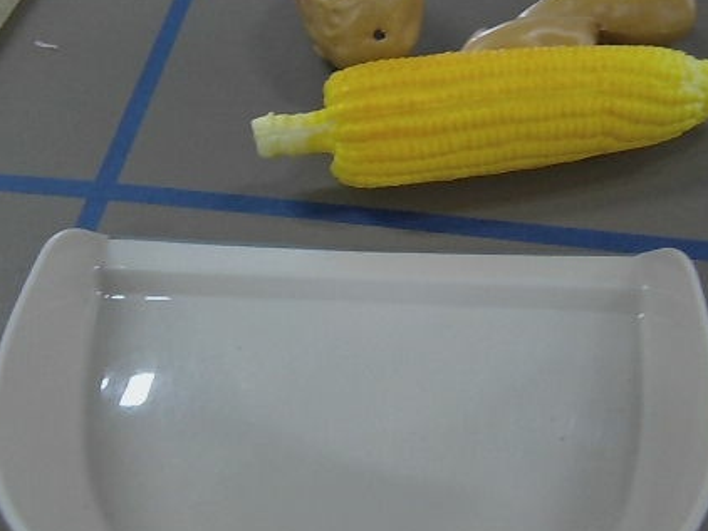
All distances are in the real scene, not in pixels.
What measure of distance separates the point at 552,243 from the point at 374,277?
0.075 metres

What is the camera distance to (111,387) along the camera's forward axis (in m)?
0.286

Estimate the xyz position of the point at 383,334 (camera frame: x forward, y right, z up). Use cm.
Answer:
(29.3, 1.1, -2.6)

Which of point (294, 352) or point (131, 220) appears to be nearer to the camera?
point (294, 352)

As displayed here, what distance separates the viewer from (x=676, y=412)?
249mm

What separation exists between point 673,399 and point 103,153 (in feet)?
0.859

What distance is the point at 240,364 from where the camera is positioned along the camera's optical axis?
0.948 ft

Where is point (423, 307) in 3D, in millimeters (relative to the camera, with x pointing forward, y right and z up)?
(298, 27, -16)

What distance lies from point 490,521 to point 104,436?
13.7 cm

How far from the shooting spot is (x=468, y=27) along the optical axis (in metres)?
0.401

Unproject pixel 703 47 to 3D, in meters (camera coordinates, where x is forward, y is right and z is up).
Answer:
(0.384, 0.169, 0.105)

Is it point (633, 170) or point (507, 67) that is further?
point (633, 170)

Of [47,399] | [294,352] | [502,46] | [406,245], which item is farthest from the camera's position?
[502,46]

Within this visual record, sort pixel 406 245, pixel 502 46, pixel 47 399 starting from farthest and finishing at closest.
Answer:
1. pixel 502 46
2. pixel 406 245
3. pixel 47 399

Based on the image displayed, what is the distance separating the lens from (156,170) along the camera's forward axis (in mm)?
353

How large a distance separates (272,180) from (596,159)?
14.2 cm

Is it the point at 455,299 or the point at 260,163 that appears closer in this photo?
the point at 455,299

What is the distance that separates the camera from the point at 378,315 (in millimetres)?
298

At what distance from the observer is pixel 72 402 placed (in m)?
0.279

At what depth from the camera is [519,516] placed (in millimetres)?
250

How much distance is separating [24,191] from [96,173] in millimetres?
32

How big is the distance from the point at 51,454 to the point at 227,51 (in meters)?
0.226

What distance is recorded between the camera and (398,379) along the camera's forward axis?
282 millimetres
